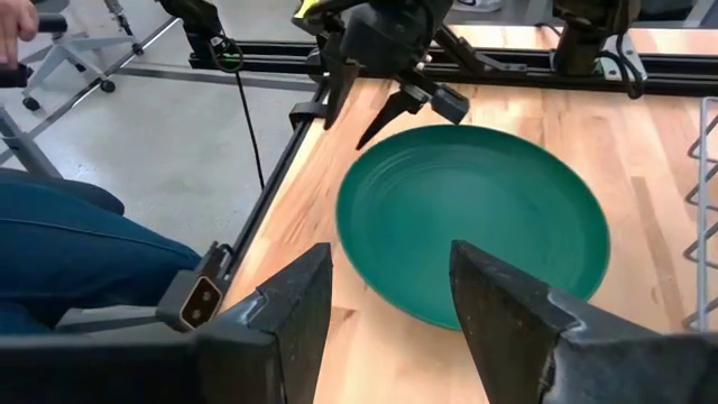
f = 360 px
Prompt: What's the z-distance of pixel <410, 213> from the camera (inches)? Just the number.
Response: 15.3

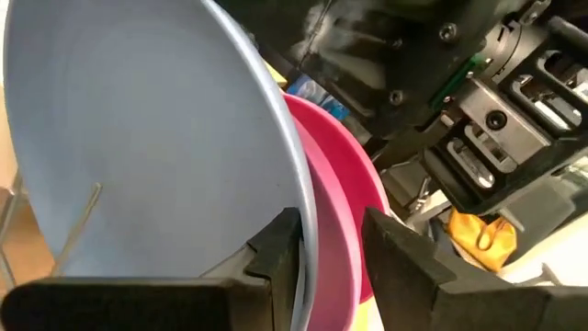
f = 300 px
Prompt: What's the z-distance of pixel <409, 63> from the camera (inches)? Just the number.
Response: 3.8

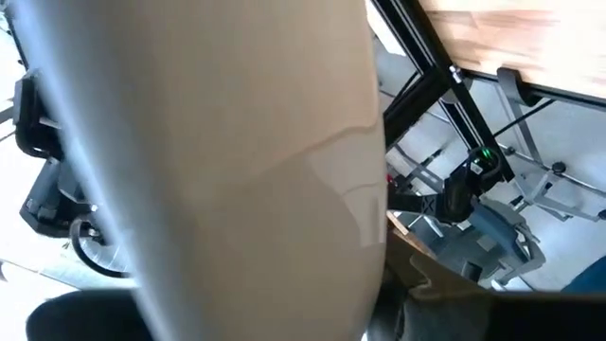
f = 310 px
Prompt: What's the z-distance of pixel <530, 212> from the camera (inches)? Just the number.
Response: 99.0

